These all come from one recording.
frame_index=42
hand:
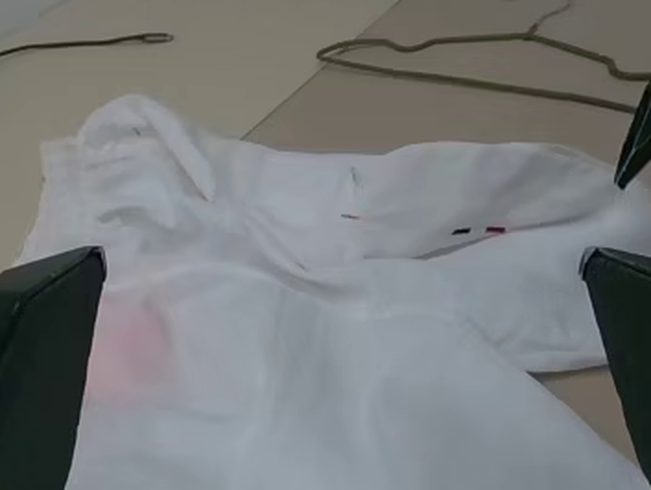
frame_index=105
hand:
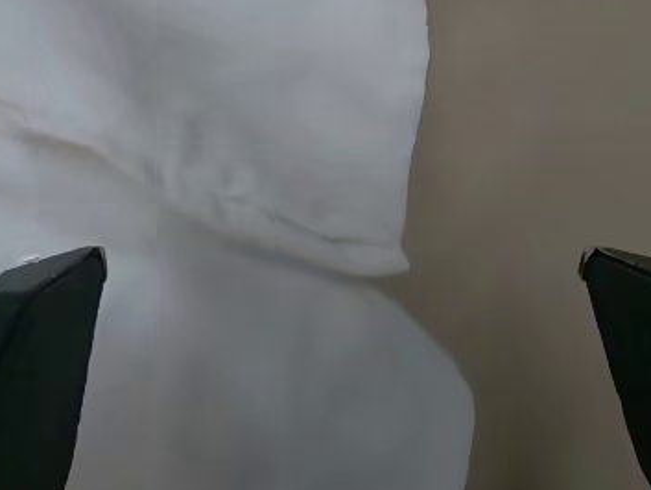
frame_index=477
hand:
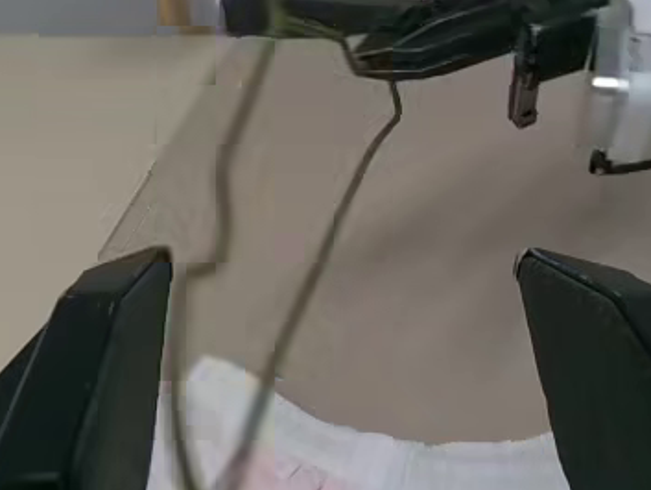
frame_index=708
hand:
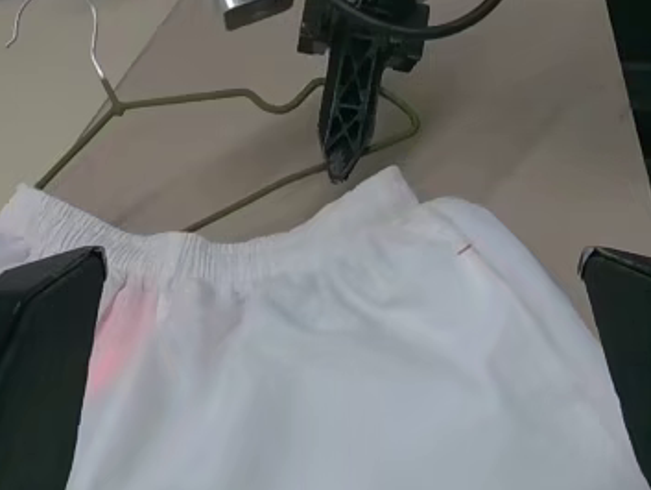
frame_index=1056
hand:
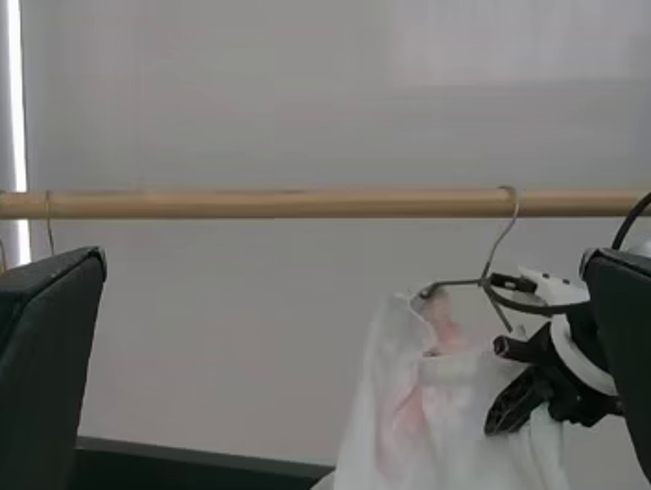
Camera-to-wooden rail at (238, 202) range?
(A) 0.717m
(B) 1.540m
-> (A) 0.717m
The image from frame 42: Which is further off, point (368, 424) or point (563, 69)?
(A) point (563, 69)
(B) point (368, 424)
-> (A) point (563, 69)
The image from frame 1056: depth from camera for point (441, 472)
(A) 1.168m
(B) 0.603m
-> (B) 0.603m
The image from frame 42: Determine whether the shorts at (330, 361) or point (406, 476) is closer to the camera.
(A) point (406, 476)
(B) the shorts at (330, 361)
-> (A) point (406, 476)
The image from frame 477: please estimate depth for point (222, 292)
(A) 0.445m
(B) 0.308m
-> (A) 0.445m
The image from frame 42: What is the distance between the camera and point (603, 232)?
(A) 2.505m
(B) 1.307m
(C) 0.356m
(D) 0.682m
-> (C) 0.356m
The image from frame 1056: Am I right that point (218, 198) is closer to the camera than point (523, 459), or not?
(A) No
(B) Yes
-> (A) No
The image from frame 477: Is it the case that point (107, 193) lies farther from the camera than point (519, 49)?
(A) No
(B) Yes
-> (B) Yes
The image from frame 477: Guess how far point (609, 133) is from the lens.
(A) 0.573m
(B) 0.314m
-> (B) 0.314m
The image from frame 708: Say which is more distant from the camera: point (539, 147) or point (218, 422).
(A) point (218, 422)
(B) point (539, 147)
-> (B) point (539, 147)
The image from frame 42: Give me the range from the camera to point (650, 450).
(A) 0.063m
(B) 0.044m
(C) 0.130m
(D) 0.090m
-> (D) 0.090m
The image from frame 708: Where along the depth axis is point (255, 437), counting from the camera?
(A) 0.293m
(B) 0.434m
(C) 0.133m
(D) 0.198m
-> (A) 0.293m
